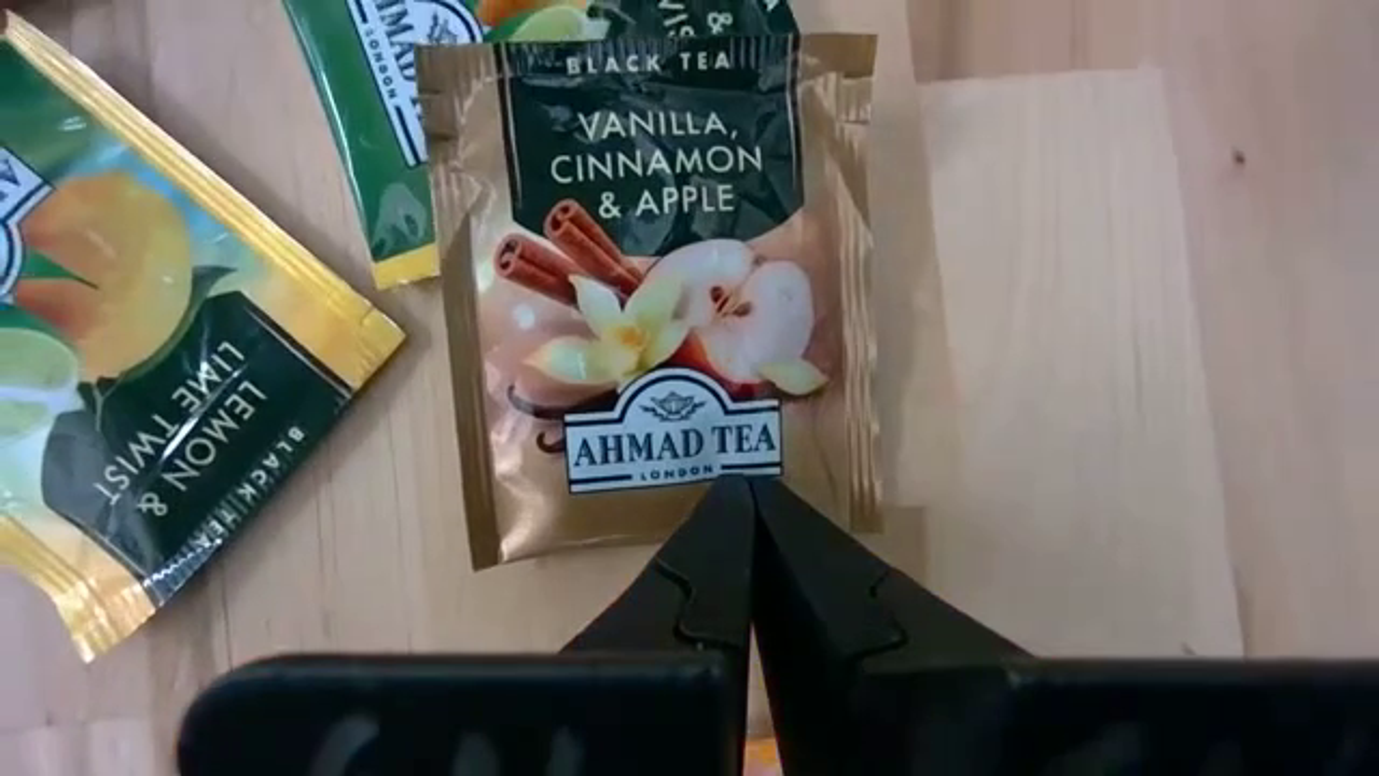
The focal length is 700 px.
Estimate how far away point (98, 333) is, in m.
0.084
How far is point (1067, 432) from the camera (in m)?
0.089
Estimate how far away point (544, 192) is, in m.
0.082
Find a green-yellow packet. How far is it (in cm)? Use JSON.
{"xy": [194, 348], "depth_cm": 8.5}
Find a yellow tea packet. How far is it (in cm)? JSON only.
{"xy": [649, 160], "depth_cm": 8.3}
